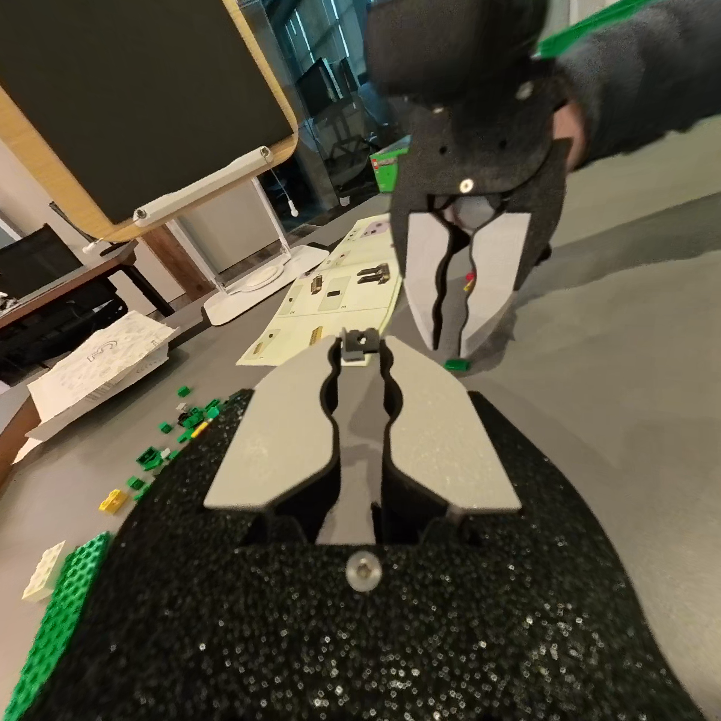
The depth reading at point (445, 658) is 4 centimeters.
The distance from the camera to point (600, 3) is 285 centimeters.
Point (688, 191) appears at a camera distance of 28 centimeters.
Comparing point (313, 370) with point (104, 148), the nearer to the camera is point (313, 370).
